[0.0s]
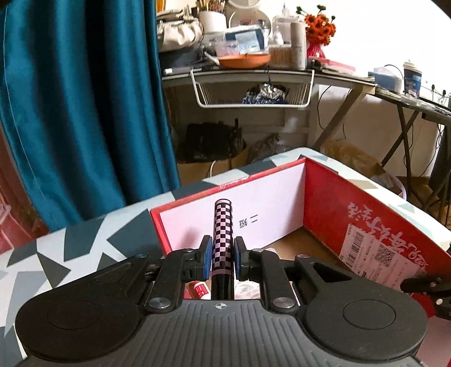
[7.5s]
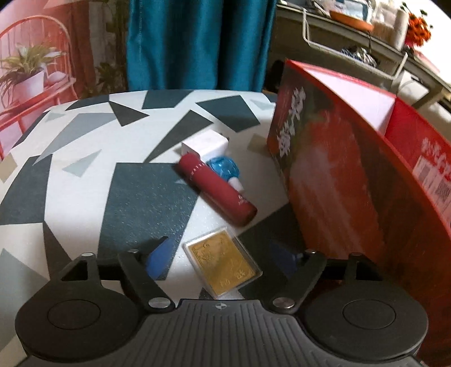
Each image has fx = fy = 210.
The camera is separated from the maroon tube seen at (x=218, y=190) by 20 centimetres.
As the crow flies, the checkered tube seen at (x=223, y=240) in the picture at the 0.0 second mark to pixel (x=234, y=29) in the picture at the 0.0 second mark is 83 centimetres.
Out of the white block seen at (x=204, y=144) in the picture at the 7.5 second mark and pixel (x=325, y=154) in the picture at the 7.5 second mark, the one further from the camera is the white block seen at (x=204, y=144) in the picture at the 7.5 second mark.
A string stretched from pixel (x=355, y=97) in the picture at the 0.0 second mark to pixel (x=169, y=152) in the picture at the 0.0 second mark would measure 65 centimetres.
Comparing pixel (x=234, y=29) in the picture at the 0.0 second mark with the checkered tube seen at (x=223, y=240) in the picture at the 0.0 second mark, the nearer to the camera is the checkered tube seen at (x=223, y=240) in the picture at the 0.0 second mark.
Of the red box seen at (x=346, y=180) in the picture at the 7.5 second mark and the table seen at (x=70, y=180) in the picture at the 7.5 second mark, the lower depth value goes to the red box.
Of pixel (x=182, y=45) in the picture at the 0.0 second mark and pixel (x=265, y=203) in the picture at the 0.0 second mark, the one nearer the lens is pixel (x=265, y=203) in the picture at the 0.0 second mark.
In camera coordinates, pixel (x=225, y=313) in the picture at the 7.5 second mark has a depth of 6 centimetres.
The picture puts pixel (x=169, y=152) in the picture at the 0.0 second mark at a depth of 63 centimetres.
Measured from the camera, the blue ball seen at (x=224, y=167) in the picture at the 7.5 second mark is 23 centimetres away.
